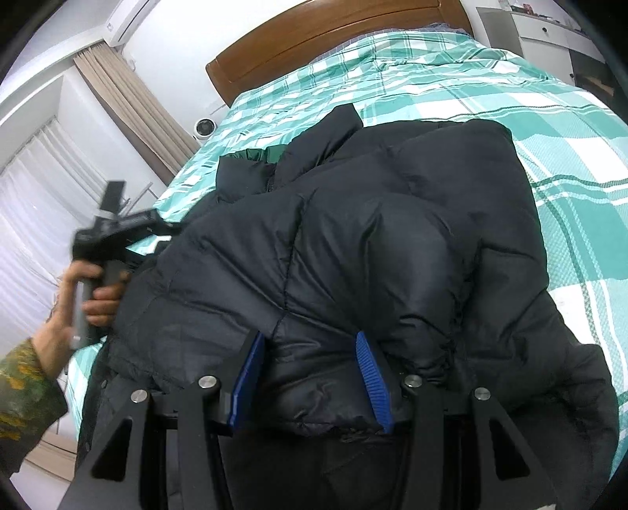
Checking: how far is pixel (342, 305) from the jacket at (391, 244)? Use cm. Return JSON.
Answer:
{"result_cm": 3.6}
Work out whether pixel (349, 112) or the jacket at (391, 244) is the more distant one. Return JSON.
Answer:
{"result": "pixel (349, 112)"}
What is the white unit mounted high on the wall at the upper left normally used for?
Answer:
Cooling or heating the room's air
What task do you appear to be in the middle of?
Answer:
Handling a black puffy garment on a bed, possibly to fold or arrange it.
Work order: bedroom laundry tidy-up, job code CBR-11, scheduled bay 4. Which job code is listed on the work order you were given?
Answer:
CBR-11
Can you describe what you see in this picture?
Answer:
A puffy black garment lies on a bed with green and white plaid bedding, with black gripper jaws with blue pads in front and a hand holding a black device at the left.
